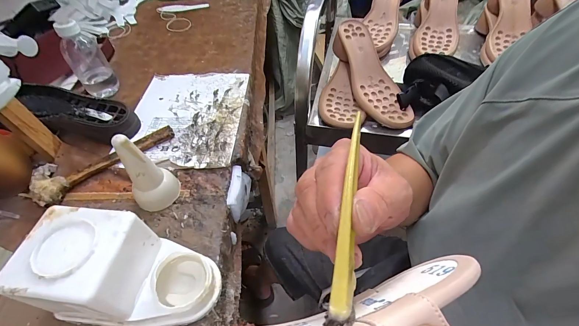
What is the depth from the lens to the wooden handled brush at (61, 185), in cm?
50.7
